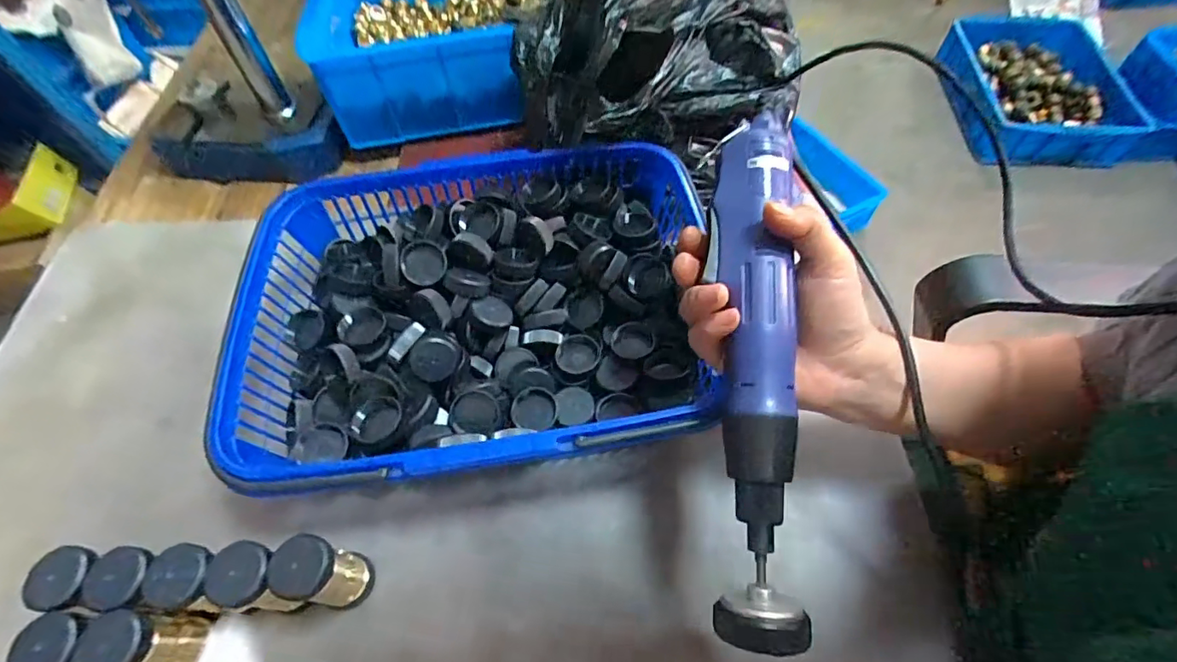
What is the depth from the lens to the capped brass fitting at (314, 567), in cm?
33.6
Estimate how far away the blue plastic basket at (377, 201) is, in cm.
42.5
